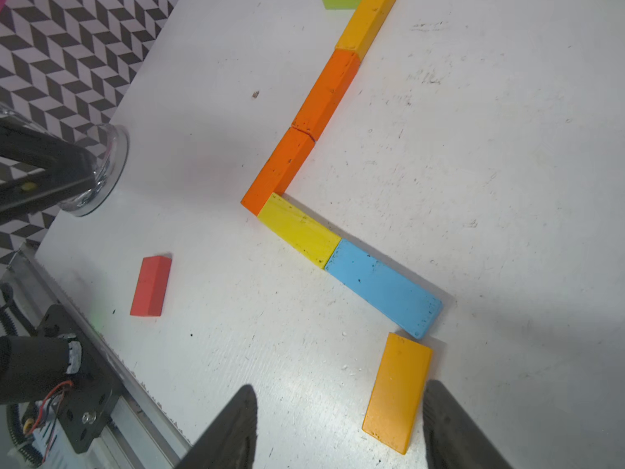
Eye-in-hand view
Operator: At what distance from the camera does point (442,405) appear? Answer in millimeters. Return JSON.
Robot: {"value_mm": 78}
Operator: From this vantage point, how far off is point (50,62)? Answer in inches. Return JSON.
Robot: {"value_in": 18.0}
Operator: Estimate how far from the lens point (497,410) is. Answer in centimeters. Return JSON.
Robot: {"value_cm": 15.2}
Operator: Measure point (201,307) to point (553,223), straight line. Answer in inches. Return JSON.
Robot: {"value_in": 11.1}
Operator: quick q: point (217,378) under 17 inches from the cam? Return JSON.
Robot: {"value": true}
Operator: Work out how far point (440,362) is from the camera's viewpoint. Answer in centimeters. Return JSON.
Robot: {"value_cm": 17.1}
